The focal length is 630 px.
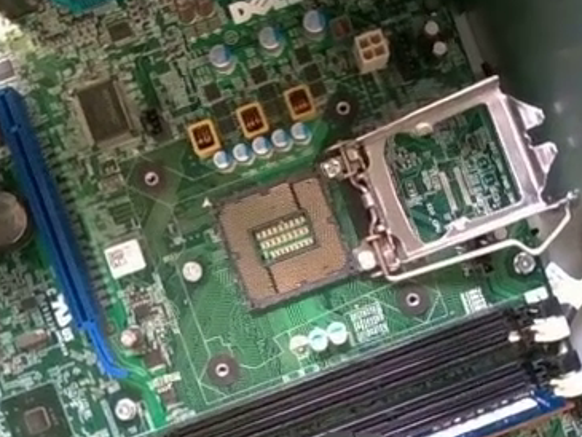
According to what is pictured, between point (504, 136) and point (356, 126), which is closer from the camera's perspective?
point (504, 136)

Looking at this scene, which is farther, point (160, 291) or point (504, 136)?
point (160, 291)

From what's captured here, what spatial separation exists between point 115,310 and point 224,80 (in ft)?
0.306

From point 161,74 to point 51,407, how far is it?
129 mm

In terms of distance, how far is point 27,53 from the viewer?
24.0cm

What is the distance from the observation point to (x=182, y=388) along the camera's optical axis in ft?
0.750

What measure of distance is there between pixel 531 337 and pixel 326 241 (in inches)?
3.14

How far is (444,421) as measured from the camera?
0.216 meters

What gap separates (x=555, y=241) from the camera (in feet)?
0.783

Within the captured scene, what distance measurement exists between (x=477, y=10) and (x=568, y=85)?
6.3 cm

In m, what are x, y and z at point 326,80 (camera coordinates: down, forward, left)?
(-0.050, 0.236, -0.013)

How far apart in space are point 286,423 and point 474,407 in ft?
0.222

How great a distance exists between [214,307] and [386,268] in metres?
0.064

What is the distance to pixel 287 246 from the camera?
0.758ft

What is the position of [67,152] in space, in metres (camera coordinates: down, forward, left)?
(-0.024, 0.237, 0.082)

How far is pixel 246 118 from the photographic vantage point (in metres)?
0.231

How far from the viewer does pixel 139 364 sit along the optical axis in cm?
23.0

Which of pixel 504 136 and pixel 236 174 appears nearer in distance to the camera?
pixel 504 136

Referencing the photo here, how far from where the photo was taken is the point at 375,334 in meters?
0.228

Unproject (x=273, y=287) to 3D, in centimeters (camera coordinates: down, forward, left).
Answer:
(2.6, 22.9, 0.6)

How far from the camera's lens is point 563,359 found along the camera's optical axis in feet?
0.683
